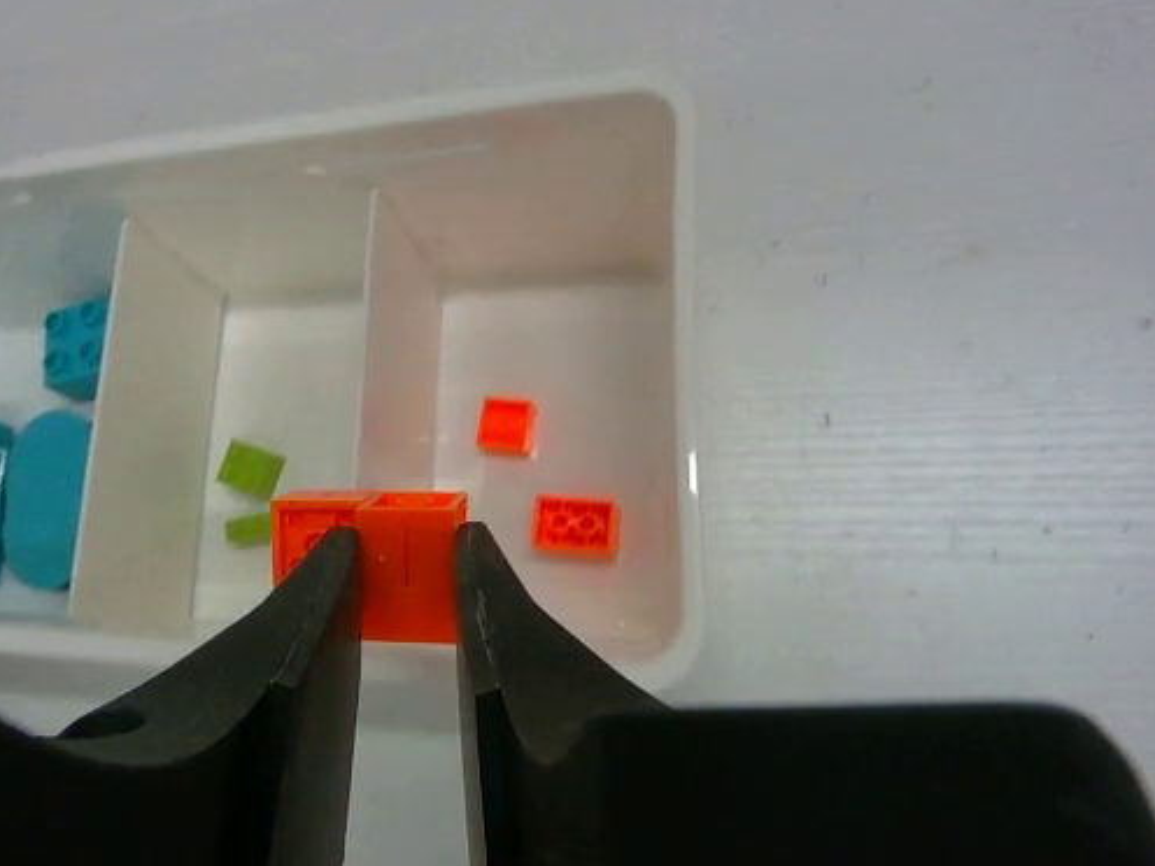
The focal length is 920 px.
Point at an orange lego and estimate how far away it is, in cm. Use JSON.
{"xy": [574, 524], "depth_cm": 27.4}
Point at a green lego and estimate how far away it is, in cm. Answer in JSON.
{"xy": [247, 466], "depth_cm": 31.1}
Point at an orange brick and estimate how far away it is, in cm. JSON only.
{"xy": [408, 529], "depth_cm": 14.5}
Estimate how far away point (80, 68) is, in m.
0.407
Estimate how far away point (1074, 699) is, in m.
0.237
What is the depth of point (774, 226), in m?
0.291
